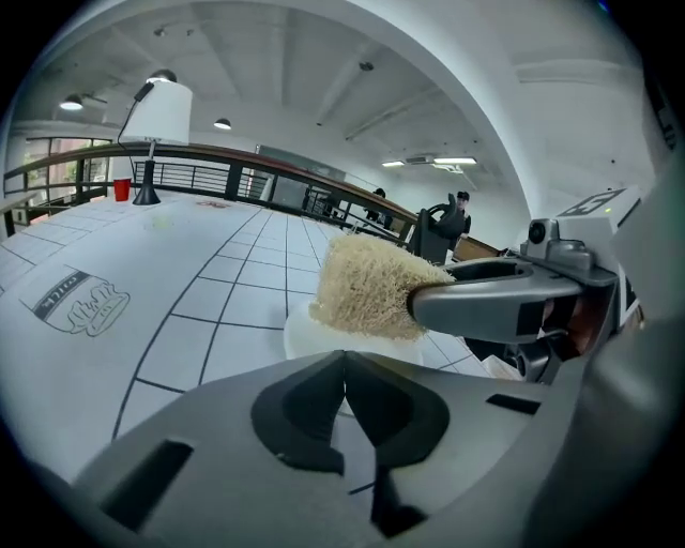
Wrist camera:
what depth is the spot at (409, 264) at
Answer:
around 9.1 centimetres
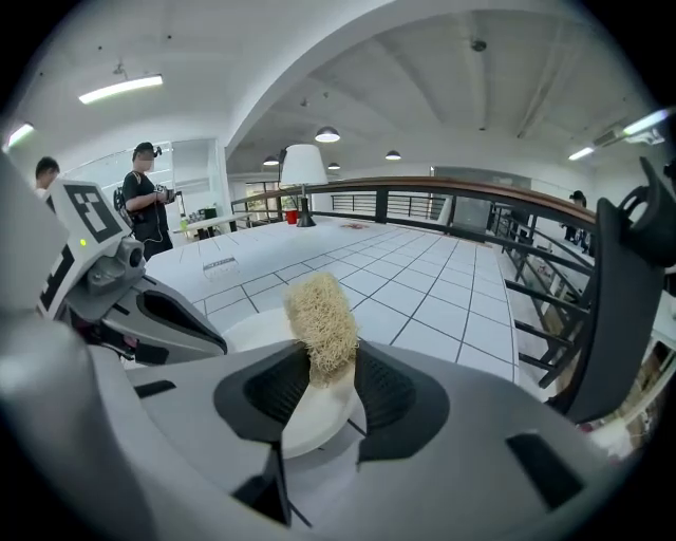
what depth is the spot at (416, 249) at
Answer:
around 42.2 centimetres
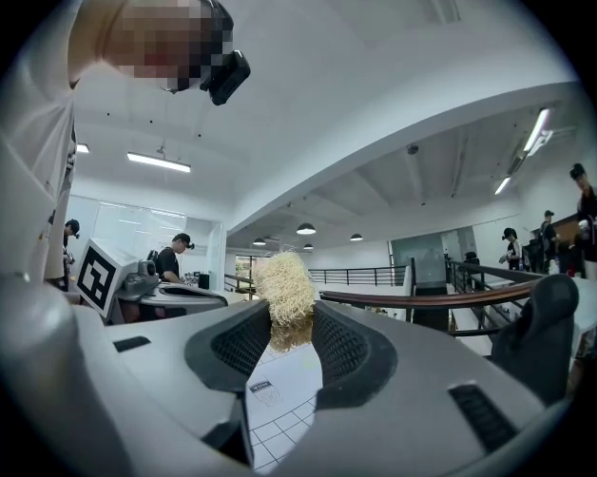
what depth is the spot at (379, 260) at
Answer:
around 591.3 centimetres
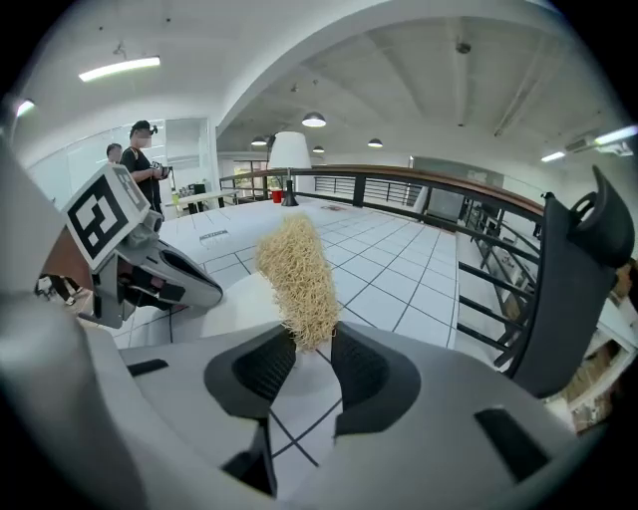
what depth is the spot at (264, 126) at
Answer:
around 458.4 centimetres
